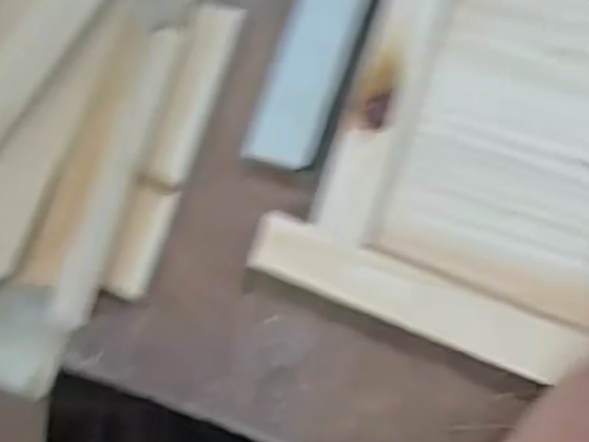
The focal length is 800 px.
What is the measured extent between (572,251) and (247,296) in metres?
0.16

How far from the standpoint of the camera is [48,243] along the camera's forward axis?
41.4 centimetres

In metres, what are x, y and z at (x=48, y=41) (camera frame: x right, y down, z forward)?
(-0.122, -0.090, 0.411)

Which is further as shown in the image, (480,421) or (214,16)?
(214,16)

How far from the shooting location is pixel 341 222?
1.279 ft

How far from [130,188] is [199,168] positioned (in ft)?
0.12

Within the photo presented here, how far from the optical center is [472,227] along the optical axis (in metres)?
0.39

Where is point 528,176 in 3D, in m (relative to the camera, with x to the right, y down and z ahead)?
(0.117, -0.022, 0.395)

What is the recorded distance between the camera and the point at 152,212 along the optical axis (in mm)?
413

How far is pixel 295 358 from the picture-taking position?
15.65 inches

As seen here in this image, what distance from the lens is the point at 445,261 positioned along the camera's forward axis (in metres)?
0.39

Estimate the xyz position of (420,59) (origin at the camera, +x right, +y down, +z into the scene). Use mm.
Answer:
(63, -80, 397)

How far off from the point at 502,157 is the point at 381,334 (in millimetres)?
106

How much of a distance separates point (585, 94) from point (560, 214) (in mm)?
61

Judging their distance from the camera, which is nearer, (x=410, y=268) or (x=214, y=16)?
(x=410, y=268)

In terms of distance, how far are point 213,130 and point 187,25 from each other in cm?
5.9

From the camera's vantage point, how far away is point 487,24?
39.7cm

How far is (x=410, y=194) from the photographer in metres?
0.39

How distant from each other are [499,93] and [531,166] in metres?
0.04

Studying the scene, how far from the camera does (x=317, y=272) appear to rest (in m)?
0.39
